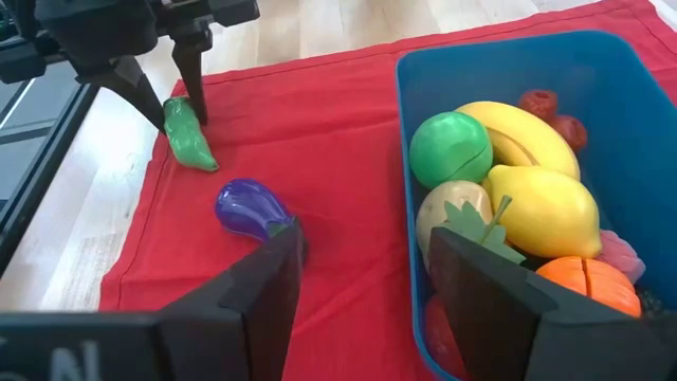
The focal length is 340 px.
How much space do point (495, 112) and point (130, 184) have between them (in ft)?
0.940

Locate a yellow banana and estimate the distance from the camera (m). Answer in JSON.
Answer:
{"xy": [519, 126], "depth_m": 0.205}

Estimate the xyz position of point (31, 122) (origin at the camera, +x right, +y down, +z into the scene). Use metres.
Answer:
(-1.622, -0.350, 1.789)

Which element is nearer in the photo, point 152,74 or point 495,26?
point 495,26

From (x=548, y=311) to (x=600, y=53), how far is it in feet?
0.672

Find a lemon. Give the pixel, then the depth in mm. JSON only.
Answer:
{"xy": [545, 206], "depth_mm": 164}

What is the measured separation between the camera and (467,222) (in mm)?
149

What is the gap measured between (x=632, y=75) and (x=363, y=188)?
0.530 feet

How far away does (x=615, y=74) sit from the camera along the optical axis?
0.187 meters

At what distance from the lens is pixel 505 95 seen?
0.228 m

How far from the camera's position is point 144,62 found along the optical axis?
0.395 meters

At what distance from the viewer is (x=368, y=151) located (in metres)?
0.260

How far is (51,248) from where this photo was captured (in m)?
0.264

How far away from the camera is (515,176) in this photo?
18.1 centimetres

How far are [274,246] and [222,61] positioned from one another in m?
0.333

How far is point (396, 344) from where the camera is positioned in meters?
0.180

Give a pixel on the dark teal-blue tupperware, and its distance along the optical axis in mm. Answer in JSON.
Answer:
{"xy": [635, 126], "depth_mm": 175}

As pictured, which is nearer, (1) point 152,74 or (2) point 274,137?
(2) point 274,137

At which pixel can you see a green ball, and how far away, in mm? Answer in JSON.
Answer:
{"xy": [451, 148], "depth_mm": 195}

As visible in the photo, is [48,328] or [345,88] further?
[345,88]

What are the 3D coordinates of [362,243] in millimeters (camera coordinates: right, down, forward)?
(16, 35, 218)
